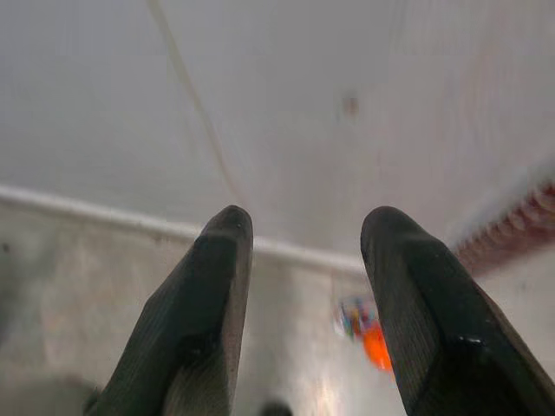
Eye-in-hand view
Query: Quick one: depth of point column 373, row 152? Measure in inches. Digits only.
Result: 11.9
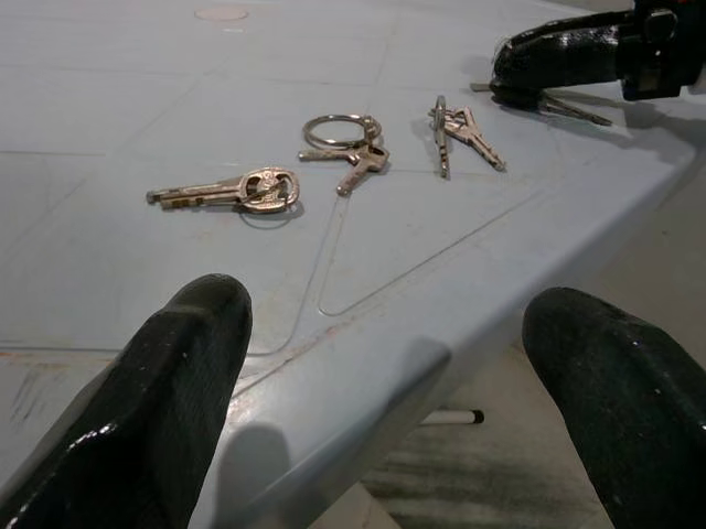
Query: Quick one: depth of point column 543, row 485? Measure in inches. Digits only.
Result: 33.1
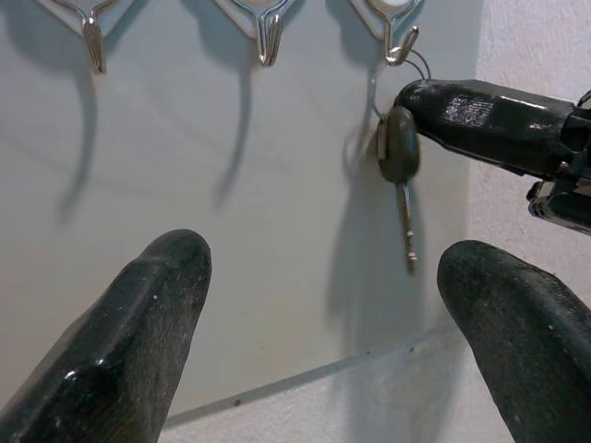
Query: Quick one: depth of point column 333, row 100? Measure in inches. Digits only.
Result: 6.9
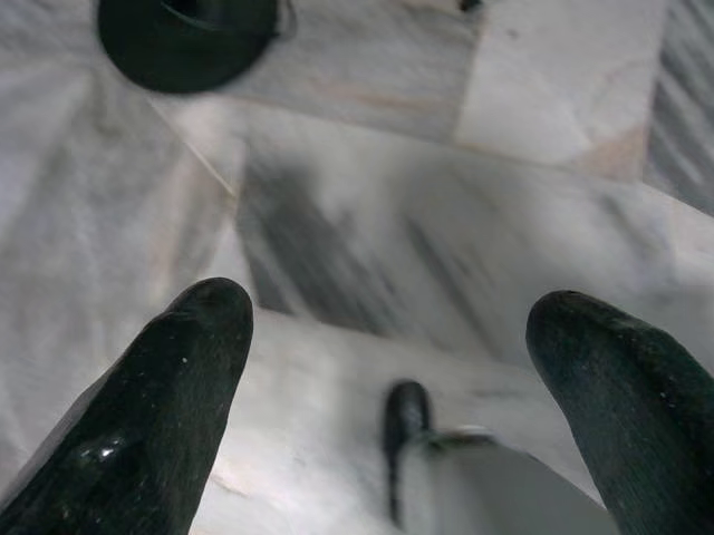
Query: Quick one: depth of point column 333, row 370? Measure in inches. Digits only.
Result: 25.1
